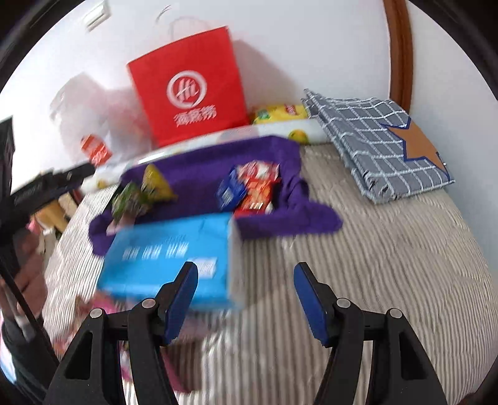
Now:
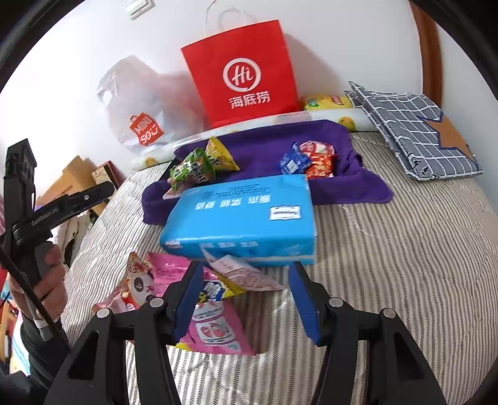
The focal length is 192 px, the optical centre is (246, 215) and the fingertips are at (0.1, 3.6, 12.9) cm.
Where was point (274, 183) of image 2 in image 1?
[195, 229]
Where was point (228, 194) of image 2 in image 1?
[152, 239]
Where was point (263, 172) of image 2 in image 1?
[198, 203]
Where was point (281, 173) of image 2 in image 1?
[214, 206]
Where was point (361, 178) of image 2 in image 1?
[301, 211]
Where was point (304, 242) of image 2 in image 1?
[218, 298]
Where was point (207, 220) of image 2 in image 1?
[131, 270]
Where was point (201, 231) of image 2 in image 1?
[127, 282]
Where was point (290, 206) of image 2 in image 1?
[206, 257]
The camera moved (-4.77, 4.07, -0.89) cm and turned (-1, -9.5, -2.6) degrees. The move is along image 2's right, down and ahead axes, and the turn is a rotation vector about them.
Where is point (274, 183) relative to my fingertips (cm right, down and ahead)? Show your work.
Same point in image 1: (195, 229)
Lens distortion: small
With the camera's turn undone = (195, 229) rotated by (1, 9.5, 2.6) degrees = (227, 224)
Disparity in x = 227 - 274 = -47 px
Pixels from centre = 227 - 246 = -19 px
Depth = (focal length · move right - pixels from centre · move ahead) / disparity = (192 · (-4.77) - (-19) · (-0.89)) / (-47) = (-915.84 - 16.91) / (-47) = -932.75 / (-47) = 19.8 cm
Right of the camera = (x - centre x) · depth / focal length = (274 - 246) · 19.8 / 192 = 2.9 cm
Down from the camera = (y - centre y) · depth / focal length = (183 - 215) · 19.8 / 192 = -3.3 cm
Offset = (right, down, depth) - fingertips = (2.9, -3.3, 19.8) - (0.1, 3.6, 12.9) = (2.8, -6.9, 6.9) cm
If I closed now, would that point be between the fingertips? no
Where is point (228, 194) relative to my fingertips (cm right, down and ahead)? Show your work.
Same point in image 1: (152, 239)
Lens distortion: too large to triangulate
Depth by eye ≈ 19.8 cm
Right of the camera = (x - centre x) · depth / focal length = (228 - 246) · 19.8 / 192 = -1.9 cm
Down from the camera = (y - centre y) · depth / focal length = (194 - 215) · 19.8 / 192 = -2.2 cm
Offset = (right, down, depth) - fingertips = (-1.9, -2.2, 19.8) - (0.1, 3.6, 12.9) = (-2.0, -5.8, 6.9) cm
If I closed now, would that point be between the fingertips? no
